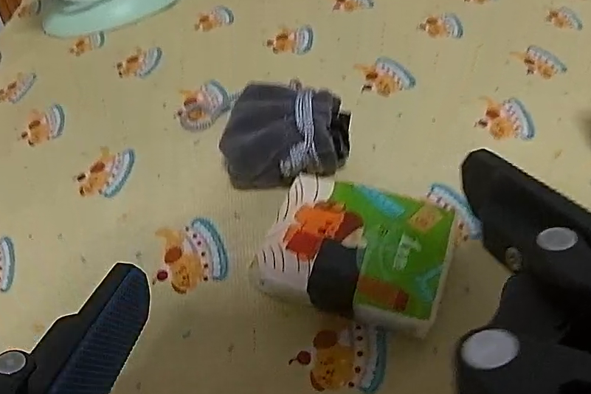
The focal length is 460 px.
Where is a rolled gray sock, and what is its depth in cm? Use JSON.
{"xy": [284, 134], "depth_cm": 20.4}
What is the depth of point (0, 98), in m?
0.304
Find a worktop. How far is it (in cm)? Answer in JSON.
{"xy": [390, 38], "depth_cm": 32.5}
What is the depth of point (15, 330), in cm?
16.4
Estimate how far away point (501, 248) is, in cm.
8.6
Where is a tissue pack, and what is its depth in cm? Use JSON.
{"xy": [360, 260], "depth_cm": 16.4}
